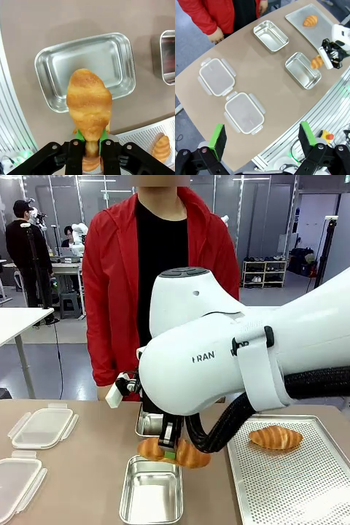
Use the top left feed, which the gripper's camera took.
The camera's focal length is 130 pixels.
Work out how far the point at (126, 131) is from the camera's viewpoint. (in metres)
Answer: 0.358 metres
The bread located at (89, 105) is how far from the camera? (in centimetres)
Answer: 10.9 centimetres
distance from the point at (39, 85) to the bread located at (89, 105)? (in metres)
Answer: 0.221 metres
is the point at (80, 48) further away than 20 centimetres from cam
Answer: Yes
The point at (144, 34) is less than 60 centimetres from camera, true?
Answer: Yes
